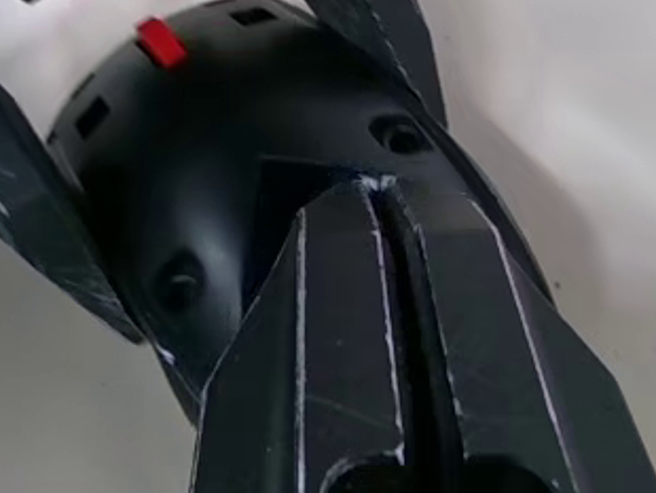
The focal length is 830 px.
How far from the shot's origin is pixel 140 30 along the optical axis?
0.473ft

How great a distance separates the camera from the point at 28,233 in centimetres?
12.2

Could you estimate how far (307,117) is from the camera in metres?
0.128

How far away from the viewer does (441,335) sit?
0.067 meters

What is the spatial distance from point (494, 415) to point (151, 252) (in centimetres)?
7.5

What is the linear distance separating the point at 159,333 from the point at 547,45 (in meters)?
0.095

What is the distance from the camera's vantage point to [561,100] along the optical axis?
0.157 m

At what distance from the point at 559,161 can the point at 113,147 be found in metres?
0.078

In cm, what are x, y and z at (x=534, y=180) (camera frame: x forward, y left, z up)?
(14.9, -3.6, 1.2)

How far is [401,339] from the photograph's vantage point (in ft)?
0.222

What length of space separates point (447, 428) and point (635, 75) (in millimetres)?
115

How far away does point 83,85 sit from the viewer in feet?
0.510

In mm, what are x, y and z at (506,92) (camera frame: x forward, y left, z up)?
(160, -34, 30)

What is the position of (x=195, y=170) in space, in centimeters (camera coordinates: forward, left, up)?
(12.6, 2.0, 1.2)

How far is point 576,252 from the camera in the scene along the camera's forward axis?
0.460ft

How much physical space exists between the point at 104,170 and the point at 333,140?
0.041 metres

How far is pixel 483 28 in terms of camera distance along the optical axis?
0.556 ft

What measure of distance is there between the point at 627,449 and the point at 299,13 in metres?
0.112

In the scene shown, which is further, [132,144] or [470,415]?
[132,144]

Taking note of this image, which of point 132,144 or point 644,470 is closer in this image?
point 644,470
